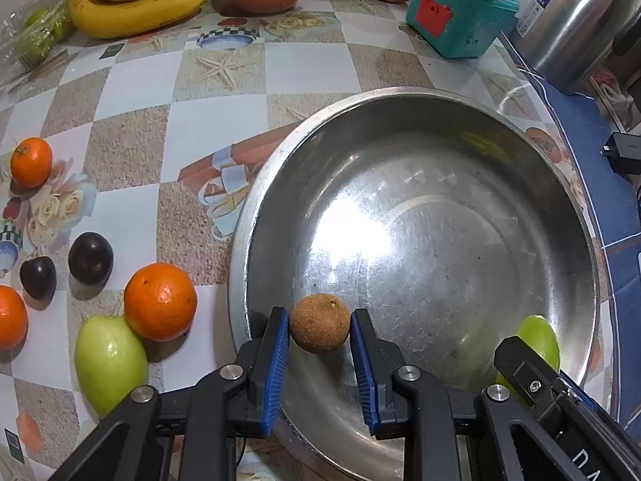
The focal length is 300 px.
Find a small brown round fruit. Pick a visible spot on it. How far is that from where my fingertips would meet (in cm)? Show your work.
Where the fingertips would meet: pixel (315, 315), depth ≈ 13.1 cm
Small brown round fruit: pixel (319, 322), depth ≈ 11.6 cm
Ahead = object depth − fingertip depth = 11.6 − 13.1 = -1.5 cm
Right of the fingertips ≈ 0.2 cm
Down from the fingertips ≈ -0.1 cm
Straight-line distance = √(ahead² + right² + down²) = √((-1.5)² + 0.2² + (-0.1)²) = 1.5 cm
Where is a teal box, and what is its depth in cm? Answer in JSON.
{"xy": [461, 13], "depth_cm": 17.4}
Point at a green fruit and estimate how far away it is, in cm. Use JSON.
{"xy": [110, 362], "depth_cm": 9.8}
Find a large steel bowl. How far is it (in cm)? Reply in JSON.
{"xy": [456, 149], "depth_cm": 18.0}
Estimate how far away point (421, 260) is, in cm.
16.2
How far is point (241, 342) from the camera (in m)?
0.107
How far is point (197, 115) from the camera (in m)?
0.172
